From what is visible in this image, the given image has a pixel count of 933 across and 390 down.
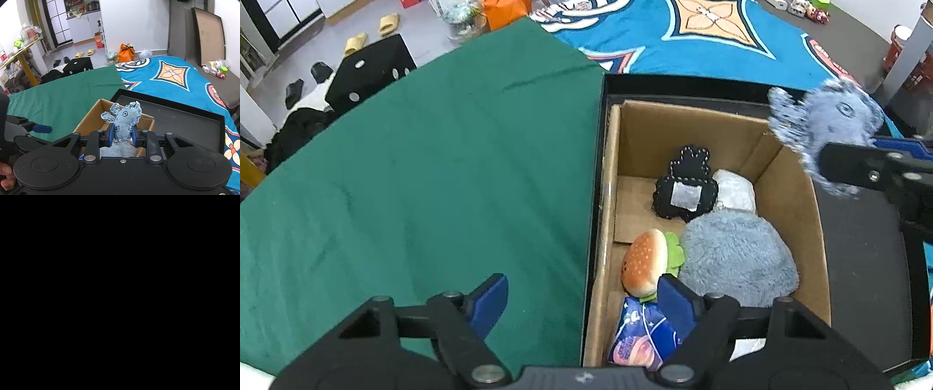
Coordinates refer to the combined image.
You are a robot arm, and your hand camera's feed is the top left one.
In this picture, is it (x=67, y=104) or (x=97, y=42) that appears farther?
(x=97, y=42)

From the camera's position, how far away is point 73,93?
463 millimetres

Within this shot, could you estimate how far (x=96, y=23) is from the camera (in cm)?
192.8

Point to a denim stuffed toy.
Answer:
(125, 121)

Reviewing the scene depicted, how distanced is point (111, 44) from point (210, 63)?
1232 mm

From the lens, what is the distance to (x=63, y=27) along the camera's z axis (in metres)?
2.153

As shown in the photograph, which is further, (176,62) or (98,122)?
(176,62)

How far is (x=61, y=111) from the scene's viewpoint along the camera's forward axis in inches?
15.89

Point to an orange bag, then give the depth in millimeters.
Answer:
(126, 52), 1231 millimeters

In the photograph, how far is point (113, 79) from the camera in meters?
0.492

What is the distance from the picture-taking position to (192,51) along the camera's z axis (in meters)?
0.557

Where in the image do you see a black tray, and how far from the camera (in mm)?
(187,120), 304 mm

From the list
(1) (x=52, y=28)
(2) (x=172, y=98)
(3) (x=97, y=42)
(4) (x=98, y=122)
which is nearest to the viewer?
(4) (x=98, y=122)

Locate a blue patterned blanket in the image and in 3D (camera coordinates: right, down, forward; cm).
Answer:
[172,78], at (21.4, -9.0, 45.4)

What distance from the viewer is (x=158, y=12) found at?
105.6 centimetres

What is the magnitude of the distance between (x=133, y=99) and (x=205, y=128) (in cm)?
26.8

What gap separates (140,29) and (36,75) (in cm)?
155.9

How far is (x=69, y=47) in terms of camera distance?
2259 mm

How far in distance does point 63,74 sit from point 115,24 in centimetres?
86.9

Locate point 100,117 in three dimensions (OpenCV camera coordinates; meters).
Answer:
(-0.063, 0.051, 0.298)

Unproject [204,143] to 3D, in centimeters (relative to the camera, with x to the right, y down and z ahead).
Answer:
(23.3, 13.0, 24.2)

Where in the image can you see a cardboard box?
(90, 120)

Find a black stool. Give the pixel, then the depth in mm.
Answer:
(79,66), 1064 mm
